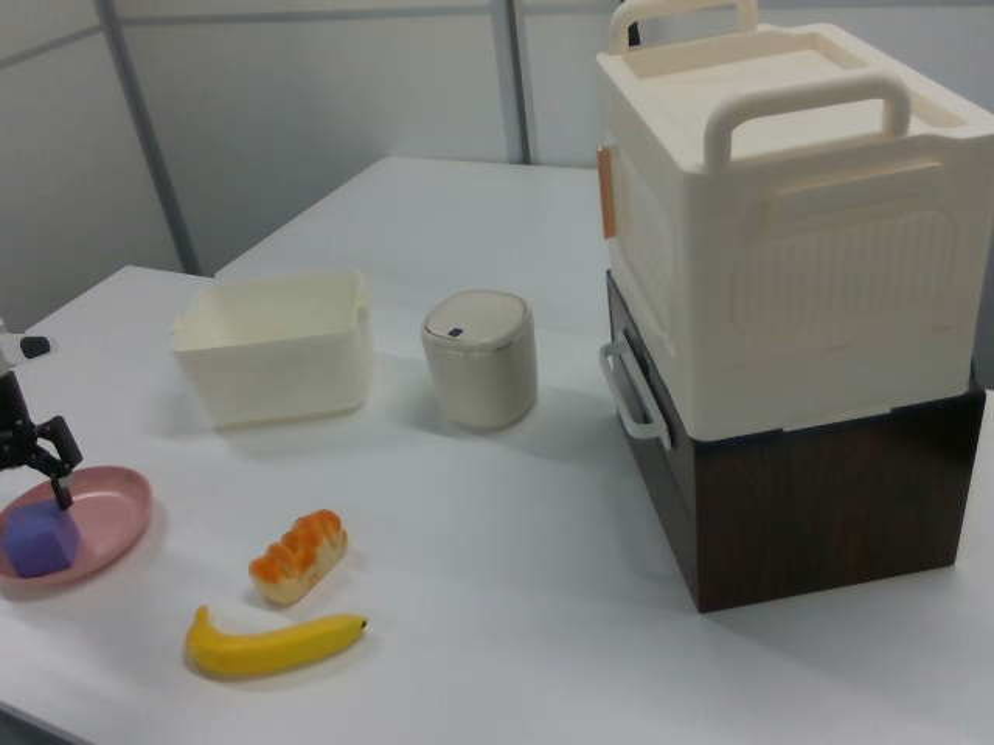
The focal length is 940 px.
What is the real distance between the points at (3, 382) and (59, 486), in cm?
13.2
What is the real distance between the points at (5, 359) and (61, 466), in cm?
13.3
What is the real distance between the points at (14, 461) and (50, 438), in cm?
5.0
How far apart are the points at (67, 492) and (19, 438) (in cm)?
8.0
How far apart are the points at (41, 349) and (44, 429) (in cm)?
9.0
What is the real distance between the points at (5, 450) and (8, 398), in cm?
5.9
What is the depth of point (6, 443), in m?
1.044
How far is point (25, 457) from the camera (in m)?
1.047
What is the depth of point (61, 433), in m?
1.062
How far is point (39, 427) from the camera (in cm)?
105.3
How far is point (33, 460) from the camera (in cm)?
104.8
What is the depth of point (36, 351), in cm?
105.7
